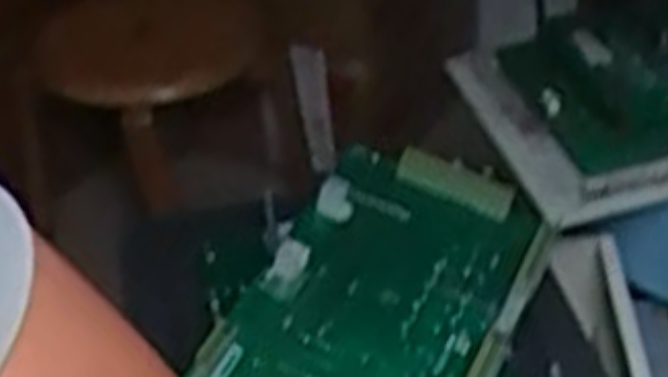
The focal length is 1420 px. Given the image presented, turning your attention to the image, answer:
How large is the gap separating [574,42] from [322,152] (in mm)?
783

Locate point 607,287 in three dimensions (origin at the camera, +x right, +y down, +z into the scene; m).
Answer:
(0.144, 0.052, 0.742)

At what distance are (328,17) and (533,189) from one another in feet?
2.69

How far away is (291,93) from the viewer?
1604 mm

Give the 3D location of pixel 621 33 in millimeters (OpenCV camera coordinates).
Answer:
(165, -89, 815)

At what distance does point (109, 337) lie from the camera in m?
0.28

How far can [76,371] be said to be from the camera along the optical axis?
26.5 cm

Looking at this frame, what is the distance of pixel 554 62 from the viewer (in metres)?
0.84

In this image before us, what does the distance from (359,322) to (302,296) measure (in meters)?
0.03

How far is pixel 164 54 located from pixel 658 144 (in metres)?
0.86

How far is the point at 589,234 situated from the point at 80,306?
0.51 meters

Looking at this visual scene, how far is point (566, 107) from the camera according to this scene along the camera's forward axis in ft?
2.59

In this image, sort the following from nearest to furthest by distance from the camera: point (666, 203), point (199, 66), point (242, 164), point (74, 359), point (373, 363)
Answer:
point (74, 359)
point (373, 363)
point (666, 203)
point (199, 66)
point (242, 164)

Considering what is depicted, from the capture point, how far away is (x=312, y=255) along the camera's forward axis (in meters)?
0.67

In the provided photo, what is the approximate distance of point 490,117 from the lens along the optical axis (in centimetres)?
82.6

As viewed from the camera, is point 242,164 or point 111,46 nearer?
point 111,46

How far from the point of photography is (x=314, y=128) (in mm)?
1607

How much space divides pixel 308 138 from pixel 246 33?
0.493ft

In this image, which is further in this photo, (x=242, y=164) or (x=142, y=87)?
(x=242, y=164)

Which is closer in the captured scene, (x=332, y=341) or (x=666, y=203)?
(x=332, y=341)

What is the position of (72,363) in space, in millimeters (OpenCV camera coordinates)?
(-48, 32, 265)

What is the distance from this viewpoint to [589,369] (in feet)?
2.23

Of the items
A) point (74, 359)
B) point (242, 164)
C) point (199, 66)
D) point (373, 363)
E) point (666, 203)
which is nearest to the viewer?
point (74, 359)
